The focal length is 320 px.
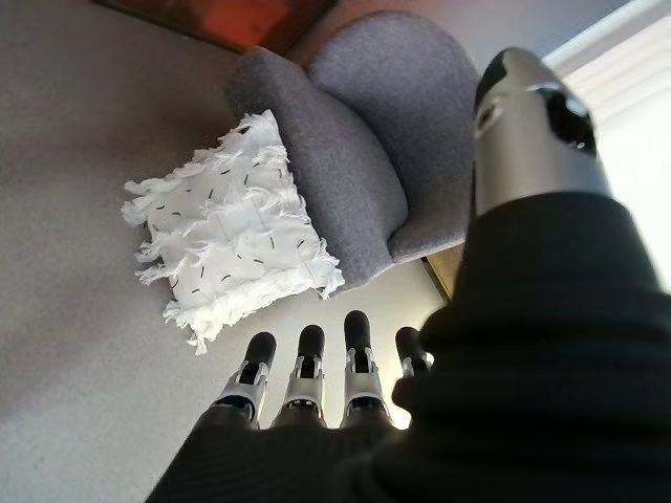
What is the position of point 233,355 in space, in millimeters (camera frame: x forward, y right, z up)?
(849, -259, -263)

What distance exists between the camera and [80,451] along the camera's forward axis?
571 mm

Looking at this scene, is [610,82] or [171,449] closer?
[171,449]

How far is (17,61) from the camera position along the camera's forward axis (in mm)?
747

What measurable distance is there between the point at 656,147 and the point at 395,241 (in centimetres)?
185.3

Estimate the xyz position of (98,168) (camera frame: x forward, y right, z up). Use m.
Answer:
(0.790, -0.568, 0.212)

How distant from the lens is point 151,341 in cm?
72.3

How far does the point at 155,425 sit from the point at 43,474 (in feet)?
0.597

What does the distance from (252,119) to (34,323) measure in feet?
1.890

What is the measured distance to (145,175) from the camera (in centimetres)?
87.5

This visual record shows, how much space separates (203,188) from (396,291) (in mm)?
1232

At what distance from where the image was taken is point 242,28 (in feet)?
4.634

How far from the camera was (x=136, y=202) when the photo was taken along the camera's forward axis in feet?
2.532

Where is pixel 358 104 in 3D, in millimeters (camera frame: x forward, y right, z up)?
(1117, 89, 522)

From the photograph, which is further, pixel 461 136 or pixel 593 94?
pixel 593 94

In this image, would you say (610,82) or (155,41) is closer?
(155,41)

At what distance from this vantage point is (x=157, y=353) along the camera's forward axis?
724 millimetres

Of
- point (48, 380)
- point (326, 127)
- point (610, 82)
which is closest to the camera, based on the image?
point (48, 380)

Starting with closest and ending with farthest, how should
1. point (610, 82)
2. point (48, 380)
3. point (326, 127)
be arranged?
point (48, 380), point (326, 127), point (610, 82)

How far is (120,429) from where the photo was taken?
624mm

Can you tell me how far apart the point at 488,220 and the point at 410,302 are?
5.887 feet

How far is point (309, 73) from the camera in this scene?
36.79 inches

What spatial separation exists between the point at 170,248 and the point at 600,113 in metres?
2.241
